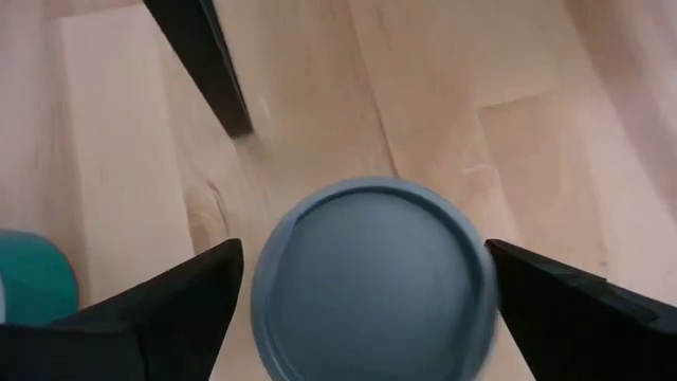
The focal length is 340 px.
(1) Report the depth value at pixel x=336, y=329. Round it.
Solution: 0.09 metres
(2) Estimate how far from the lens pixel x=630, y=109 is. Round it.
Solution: 0.17 metres
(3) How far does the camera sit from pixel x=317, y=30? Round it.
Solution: 0.16 metres
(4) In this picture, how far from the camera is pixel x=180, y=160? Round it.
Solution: 0.15 metres
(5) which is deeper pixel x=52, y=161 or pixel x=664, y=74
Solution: pixel x=664, y=74
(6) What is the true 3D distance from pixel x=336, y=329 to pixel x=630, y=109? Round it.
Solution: 0.18 metres
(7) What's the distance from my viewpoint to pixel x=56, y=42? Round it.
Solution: 0.15 metres
